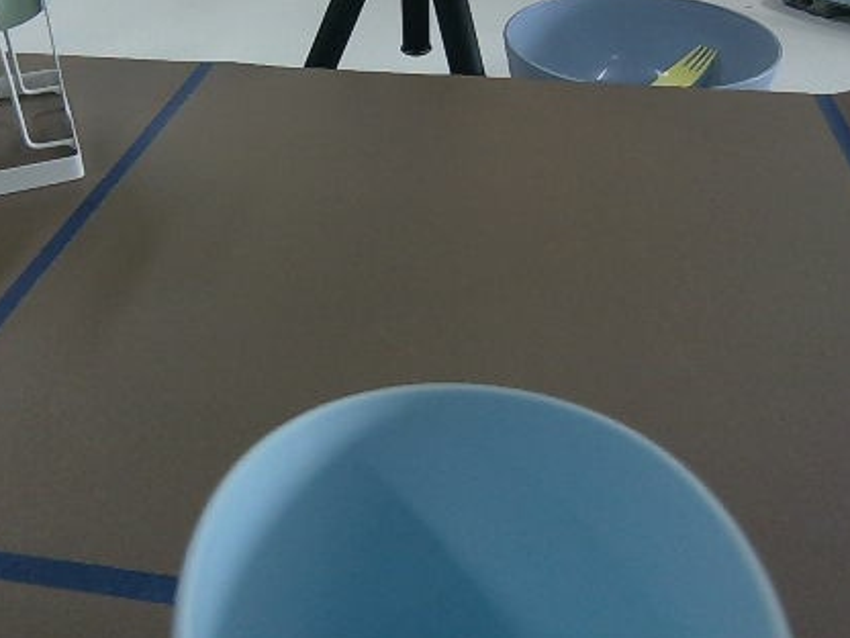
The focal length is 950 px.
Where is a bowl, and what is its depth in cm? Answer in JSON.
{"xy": [599, 37], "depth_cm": 76.9}
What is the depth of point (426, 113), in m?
0.58
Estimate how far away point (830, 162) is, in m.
0.52
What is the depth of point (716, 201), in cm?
48.4
